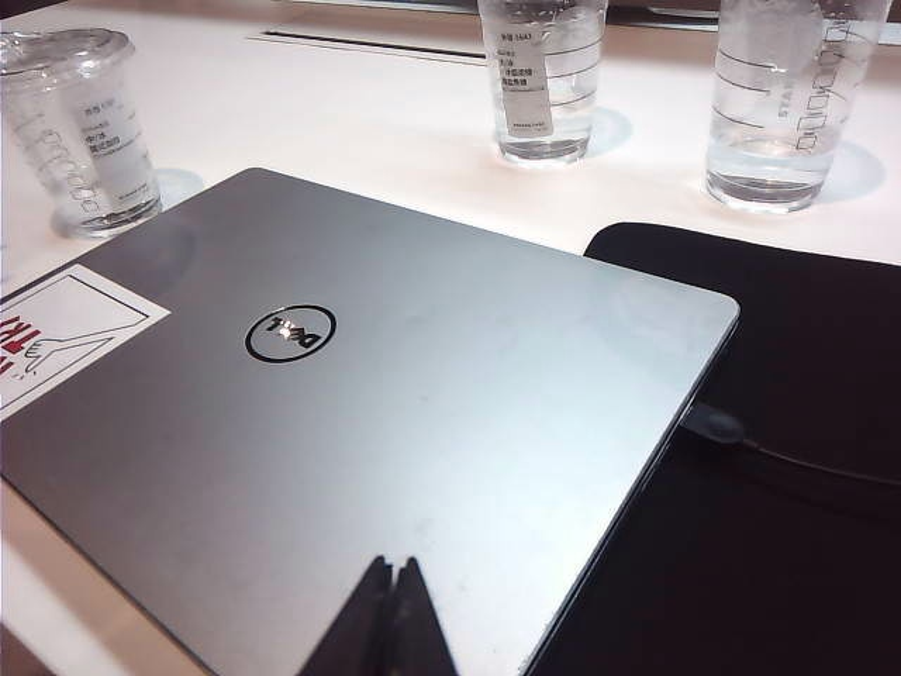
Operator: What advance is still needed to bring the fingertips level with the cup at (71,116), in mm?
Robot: 303
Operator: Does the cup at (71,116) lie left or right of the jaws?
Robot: left
